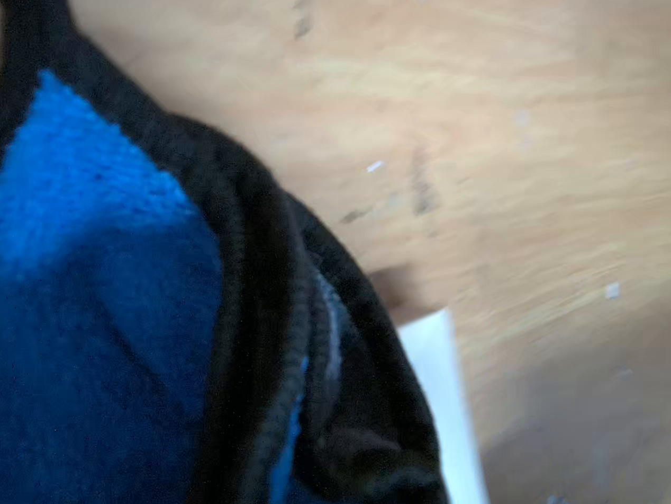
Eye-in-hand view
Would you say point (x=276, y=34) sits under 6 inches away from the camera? yep
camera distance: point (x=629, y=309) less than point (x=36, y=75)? nope
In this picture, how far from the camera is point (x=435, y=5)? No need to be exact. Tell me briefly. About 6 inches.
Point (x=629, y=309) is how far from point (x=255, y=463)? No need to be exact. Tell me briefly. Estimated: 10 inches.
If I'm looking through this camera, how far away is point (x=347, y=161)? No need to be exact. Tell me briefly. Around 5 inches.
